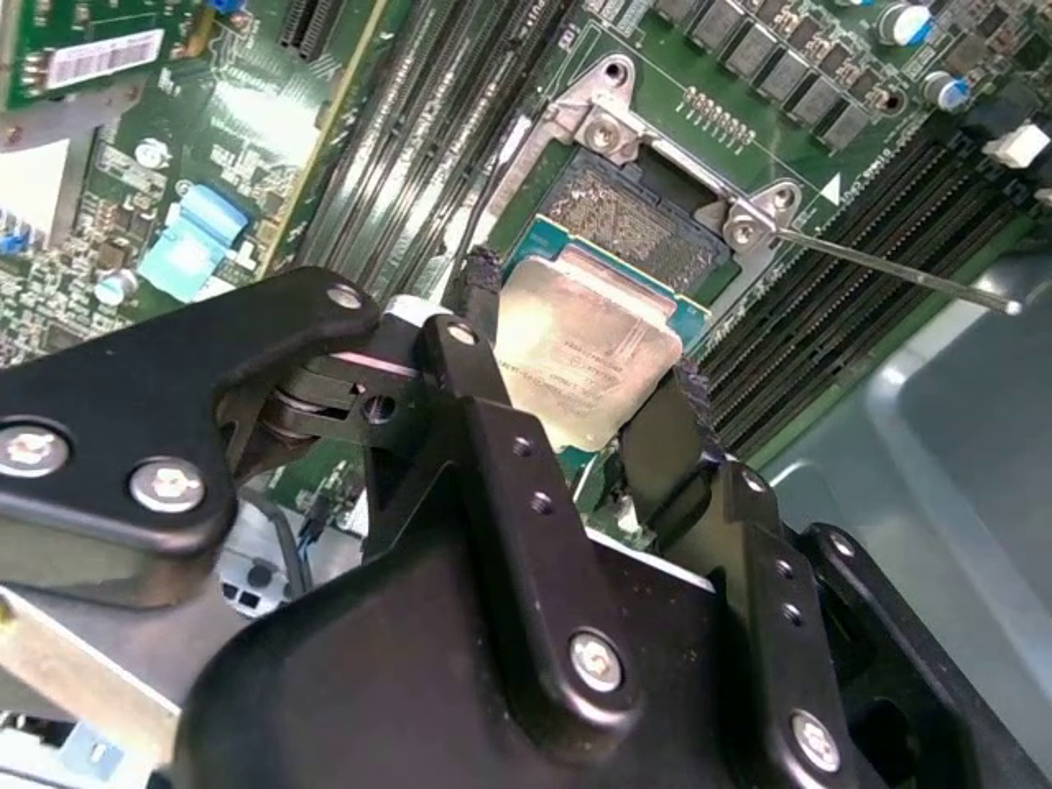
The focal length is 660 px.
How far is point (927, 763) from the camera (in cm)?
8.1
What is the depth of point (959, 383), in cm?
18.0
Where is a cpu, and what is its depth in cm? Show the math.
Pixel: (584, 336)
Edge pixels: (500, 294), (651, 391)
Size in pixels = √((651 - 500)² + (391 - 294)²) = 179 px
Actual size ≈ 4.2 cm
Depth = focal length × actual size / size in pixels = 660 × 4.2 / 179 = 15.5 cm
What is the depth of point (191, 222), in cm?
18.2
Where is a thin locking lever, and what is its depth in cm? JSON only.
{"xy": [895, 270], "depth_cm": 13.4}
